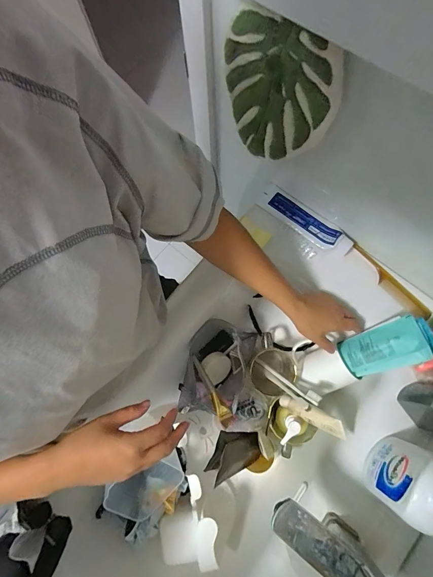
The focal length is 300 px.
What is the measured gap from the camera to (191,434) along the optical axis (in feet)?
1.98

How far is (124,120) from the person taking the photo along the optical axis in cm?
21.6

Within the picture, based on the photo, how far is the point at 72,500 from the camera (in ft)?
1.71

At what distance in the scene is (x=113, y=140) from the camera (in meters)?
0.22

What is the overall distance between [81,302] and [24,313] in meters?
0.04

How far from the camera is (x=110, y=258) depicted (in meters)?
0.24

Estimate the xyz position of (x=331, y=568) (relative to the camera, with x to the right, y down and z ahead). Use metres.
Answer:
(0.133, 0.324, 0.348)

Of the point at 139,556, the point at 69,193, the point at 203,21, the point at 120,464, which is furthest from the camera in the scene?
the point at 139,556

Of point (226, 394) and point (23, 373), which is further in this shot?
point (226, 394)

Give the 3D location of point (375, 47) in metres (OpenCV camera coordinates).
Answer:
(0.130, -0.197, 0.245)

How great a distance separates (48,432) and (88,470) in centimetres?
6.5

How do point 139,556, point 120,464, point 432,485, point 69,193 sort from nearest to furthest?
1. point 69,193
2. point 120,464
3. point 432,485
4. point 139,556

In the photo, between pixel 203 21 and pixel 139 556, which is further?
pixel 139 556

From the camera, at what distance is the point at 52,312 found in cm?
21.8

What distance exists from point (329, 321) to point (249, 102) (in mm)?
344

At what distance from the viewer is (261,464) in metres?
0.52

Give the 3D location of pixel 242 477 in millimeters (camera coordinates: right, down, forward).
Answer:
(50, 365, 581)

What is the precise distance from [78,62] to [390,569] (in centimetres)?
65.2

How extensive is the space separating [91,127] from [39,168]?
51mm

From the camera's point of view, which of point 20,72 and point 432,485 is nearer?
point 20,72

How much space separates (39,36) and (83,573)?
2.138 ft

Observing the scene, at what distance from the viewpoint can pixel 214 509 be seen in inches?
22.25

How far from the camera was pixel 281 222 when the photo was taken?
0.57m
